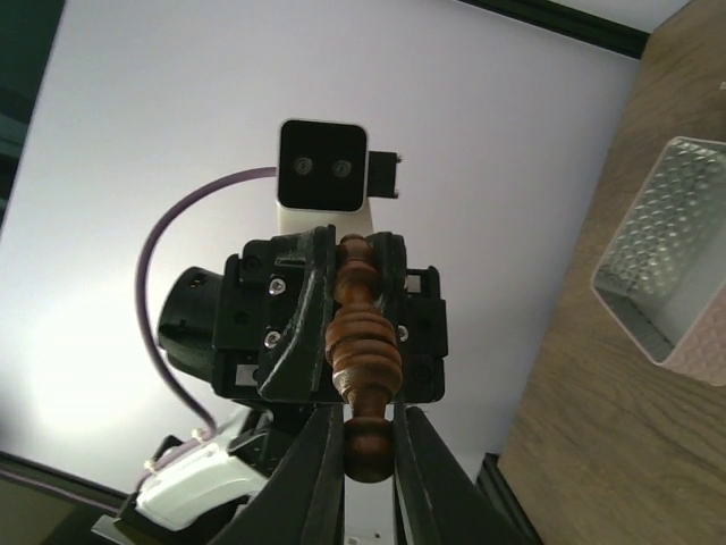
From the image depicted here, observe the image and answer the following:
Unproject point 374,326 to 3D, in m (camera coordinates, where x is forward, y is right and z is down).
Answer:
(0.100, 0.003, 0.012)

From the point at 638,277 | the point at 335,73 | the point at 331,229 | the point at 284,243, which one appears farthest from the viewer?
the point at 335,73

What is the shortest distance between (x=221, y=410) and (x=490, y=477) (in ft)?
1.492

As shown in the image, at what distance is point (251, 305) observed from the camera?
7.57 inches

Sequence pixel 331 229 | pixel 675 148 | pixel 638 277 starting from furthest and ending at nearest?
pixel 638 277 > pixel 675 148 > pixel 331 229

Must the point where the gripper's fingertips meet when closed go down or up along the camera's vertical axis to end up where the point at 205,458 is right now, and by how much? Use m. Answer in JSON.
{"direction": "down", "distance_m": 0.116}

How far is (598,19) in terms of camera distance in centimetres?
71.6

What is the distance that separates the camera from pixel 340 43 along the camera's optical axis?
748mm

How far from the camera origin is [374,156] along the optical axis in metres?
0.215

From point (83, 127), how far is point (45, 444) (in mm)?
569

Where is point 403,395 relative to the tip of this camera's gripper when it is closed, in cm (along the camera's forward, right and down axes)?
(8.7, 1.6, 1.6)

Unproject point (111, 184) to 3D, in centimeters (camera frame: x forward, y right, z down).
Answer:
(76.4, -43.3, -15.3)

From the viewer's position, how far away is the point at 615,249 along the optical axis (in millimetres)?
477

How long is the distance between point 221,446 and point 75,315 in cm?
58.9

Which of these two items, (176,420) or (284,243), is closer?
(284,243)

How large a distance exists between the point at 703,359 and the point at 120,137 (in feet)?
2.804

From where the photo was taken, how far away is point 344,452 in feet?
0.284

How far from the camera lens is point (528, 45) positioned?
74.0 centimetres

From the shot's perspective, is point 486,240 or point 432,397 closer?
point 432,397

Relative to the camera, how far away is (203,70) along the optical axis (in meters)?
0.753

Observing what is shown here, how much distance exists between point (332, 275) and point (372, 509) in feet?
2.535

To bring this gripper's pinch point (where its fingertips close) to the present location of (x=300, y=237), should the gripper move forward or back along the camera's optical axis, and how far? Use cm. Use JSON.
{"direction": "forward", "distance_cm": 7.3}

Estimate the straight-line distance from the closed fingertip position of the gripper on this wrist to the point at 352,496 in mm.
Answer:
764

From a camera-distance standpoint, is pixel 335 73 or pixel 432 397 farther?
pixel 335 73

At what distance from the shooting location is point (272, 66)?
751mm

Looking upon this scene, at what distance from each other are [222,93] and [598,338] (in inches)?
27.10

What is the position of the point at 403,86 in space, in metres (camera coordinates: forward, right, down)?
(0.749, 0.072, -0.315)
